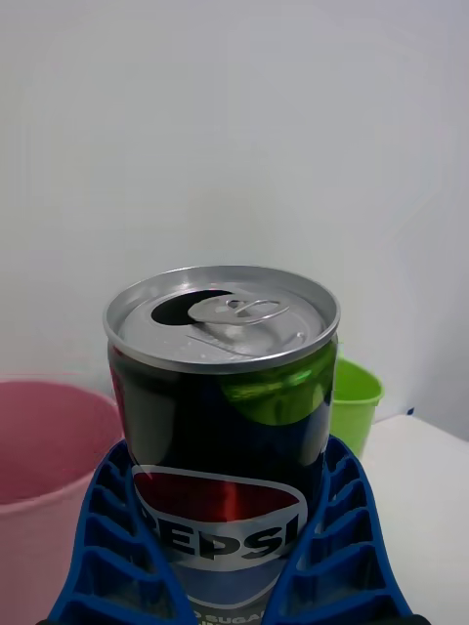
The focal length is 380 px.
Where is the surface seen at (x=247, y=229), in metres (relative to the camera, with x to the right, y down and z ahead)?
(0.018, -0.104, 0.471)

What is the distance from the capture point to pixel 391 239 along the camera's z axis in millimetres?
655

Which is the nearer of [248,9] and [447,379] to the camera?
[248,9]

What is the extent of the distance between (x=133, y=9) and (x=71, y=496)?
389 millimetres

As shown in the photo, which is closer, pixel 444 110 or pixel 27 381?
pixel 27 381

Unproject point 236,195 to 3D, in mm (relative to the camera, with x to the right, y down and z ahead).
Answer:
(4, -139, 448)

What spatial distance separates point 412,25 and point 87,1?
0.45 metres

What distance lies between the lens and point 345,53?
1.570 feet

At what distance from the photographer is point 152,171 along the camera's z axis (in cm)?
38.1

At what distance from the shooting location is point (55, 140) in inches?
12.75

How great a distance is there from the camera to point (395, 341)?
0.77 m

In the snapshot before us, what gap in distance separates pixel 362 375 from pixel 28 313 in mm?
406

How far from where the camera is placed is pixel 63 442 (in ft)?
1.15

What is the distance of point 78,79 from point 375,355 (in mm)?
649

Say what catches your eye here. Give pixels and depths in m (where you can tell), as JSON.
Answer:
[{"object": "can", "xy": [222, 431]}, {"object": "pink bin", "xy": [48, 459], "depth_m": 0.354}]

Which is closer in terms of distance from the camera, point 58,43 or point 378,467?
point 58,43

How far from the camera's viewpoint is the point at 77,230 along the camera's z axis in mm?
355

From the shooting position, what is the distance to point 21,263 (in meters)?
0.34
